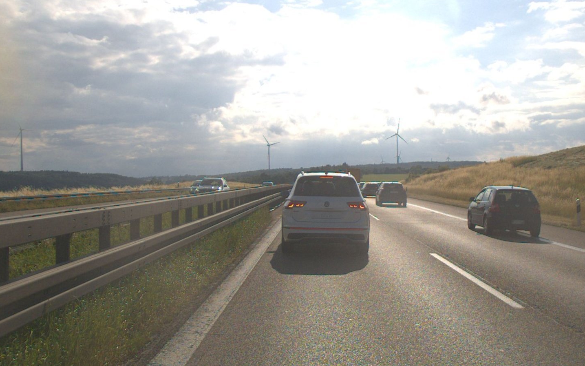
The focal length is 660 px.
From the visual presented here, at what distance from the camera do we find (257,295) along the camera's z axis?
8.84 meters

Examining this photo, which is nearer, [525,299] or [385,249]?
[525,299]

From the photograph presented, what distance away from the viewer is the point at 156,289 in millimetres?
7561

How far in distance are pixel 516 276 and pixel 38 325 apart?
25.5ft

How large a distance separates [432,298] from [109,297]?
13.7 ft

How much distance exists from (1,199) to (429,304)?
3108 cm

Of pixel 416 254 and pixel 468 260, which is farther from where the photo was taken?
pixel 416 254

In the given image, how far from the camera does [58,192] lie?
42.5 m

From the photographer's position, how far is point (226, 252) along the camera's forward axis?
40.2ft

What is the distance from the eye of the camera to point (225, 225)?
15.2 metres

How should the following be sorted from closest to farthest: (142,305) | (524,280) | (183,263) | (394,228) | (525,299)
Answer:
(142,305)
(525,299)
(183,263)
(524,280)
(394,228)

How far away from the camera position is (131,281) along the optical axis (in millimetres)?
7733

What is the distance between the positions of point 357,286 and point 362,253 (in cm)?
317

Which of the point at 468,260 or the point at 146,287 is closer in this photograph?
the point at 146,287

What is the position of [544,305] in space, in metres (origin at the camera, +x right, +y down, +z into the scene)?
(3.15, 1.46, 8.09)

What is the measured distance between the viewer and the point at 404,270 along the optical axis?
1125 centimetres

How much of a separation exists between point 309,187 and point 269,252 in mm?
1926

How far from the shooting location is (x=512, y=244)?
1638 cm

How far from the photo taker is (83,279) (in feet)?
20.0

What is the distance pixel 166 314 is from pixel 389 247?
8480 millimetres

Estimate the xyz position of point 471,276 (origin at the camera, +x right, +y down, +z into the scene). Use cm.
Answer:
(291, 145, 1060)

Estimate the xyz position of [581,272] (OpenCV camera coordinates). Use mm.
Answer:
(5005, 1486, 11194)

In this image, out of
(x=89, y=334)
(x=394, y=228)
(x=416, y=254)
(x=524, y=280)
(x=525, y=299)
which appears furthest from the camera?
(x=394, y=228)
